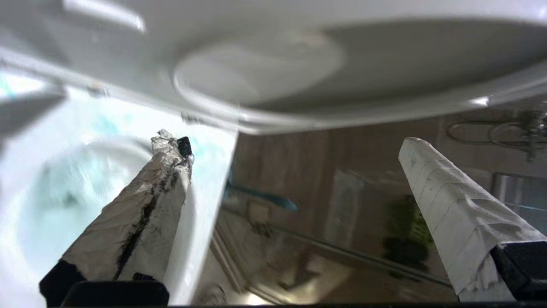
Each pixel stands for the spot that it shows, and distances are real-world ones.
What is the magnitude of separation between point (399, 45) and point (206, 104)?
0.22 metres

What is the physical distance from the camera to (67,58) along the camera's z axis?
22.9 centimetres

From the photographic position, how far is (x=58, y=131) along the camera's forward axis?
12.19 inches

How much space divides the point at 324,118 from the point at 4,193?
364 mm

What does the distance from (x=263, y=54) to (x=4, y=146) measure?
0.28 metres

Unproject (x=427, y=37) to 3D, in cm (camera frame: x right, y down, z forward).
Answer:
(11.5, -9.2, 21.0)

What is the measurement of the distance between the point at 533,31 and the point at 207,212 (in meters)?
0.50

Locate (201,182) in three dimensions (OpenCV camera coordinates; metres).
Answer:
(-0.135, 0.043, 0.507)

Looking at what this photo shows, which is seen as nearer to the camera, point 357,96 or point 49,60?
point 49,60

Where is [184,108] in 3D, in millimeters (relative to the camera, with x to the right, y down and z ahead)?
(-131, -73, 397)

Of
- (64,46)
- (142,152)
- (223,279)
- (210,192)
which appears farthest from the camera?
(223,279)

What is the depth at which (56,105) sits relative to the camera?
30.4 cm

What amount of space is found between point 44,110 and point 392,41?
0.36m

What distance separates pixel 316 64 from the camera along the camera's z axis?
276 mm

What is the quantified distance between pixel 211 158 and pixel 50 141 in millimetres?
251

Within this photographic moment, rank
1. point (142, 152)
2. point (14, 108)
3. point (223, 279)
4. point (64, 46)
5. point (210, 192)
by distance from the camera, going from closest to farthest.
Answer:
point (64, 46)
point (14, 108)
point (142, 152)
point (210, 192)
point (223, 279)

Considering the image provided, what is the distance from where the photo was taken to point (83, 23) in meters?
0.17

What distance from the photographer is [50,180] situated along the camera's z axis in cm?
31.1

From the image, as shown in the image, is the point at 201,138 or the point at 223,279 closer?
the point at 201,138

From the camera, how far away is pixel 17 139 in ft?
0.92

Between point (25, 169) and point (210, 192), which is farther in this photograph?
point (210, 192)

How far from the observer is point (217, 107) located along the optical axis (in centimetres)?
35.8

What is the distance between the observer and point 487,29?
0.610 feet
